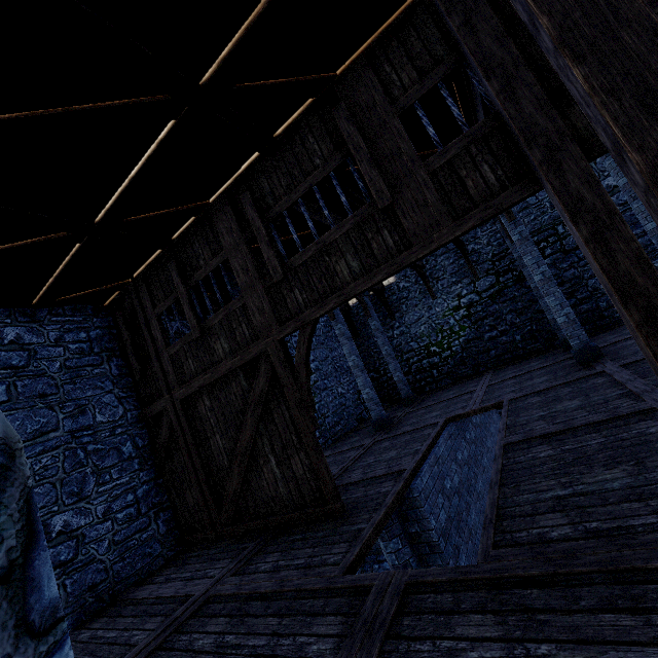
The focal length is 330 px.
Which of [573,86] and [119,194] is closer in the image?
[573,86]

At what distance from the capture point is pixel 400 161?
430 centimetres

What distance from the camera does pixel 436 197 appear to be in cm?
410

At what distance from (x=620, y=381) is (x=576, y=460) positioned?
301 centimetres

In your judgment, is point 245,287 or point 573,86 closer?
point 573,86

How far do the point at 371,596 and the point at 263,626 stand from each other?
4.04 ft

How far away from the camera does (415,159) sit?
4195 millimetres

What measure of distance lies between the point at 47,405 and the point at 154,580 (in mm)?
3871

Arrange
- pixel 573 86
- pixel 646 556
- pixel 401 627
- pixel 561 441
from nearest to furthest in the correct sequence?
pixel 573 86
pixel 646 556
pixel 401 627
pixel 561 441

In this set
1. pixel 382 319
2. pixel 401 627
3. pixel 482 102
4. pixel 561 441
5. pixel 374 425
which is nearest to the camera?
pixel 401 627

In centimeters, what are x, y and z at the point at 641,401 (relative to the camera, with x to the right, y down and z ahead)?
(456, 106, 481)

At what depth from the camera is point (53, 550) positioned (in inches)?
221

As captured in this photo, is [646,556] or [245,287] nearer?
[646,556]

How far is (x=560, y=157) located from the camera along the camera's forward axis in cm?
323

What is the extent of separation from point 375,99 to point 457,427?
785 centimetres

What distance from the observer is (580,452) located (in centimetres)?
409

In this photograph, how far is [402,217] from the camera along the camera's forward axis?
14.2 feet

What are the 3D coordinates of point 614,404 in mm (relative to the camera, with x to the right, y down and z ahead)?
(4434, 1174, 5113)

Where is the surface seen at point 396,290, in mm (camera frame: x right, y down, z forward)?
(3403, -1948, 16625)

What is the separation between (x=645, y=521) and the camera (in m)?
2.61

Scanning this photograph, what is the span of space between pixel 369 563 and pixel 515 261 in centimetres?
1301

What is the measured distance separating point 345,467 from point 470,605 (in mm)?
5800

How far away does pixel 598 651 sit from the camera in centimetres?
185
